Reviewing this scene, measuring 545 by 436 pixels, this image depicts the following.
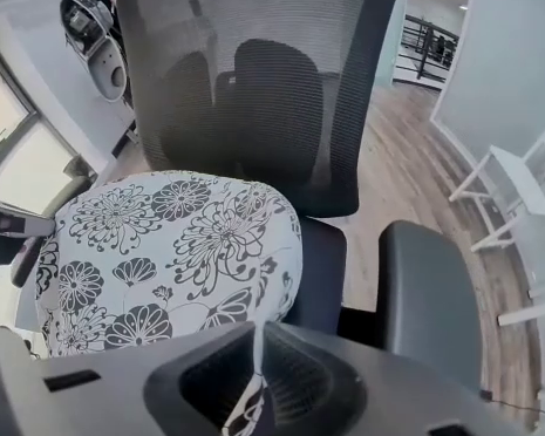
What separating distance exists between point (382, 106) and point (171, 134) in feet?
6.491

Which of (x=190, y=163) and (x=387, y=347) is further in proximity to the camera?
(x=190, y=163)

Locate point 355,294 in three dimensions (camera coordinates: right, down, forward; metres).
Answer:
(0.353, 0.313, 0.668)

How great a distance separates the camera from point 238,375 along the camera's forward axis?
74mm

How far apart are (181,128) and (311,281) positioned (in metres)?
0.372

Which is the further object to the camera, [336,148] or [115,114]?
[115,114]

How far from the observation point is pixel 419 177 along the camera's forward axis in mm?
980

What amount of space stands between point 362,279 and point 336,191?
576 millimetres

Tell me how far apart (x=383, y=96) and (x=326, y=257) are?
2.230 m

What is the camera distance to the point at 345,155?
0.819 ft

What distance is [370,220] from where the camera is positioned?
85.0cm

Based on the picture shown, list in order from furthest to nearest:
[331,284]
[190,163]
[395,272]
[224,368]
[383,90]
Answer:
[383,90], [190,163], [331,284], [395,272], [224,368]

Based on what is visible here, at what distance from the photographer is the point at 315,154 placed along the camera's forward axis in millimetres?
269

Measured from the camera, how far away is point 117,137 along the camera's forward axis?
1468 mm

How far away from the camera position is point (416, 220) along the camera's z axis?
0.820m

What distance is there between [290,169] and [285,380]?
0.287 m

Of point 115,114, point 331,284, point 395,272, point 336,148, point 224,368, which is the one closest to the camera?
point 224,368

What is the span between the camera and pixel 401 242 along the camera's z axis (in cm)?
11.8

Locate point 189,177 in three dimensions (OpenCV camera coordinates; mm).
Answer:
(-122, -62, 246)

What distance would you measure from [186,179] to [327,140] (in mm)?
214

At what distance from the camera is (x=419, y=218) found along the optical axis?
82.8 centimetres

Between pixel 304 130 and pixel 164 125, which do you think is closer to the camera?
pixel 304 130

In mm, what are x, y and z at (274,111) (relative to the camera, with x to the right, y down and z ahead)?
(5, -160, 250)
